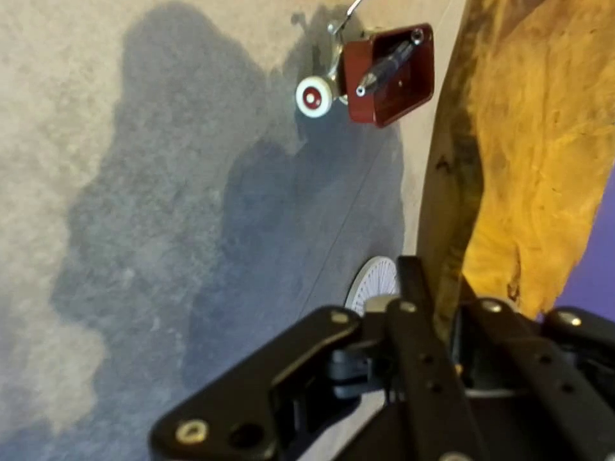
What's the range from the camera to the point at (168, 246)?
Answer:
19.6 centimetres
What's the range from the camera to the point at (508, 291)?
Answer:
15.8 centimetres
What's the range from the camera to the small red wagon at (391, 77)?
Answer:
25.6 centimetres
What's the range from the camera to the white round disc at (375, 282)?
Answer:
37.9 centimetres
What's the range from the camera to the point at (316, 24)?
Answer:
25.9 centimetres
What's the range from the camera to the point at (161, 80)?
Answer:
17.9 centimetres
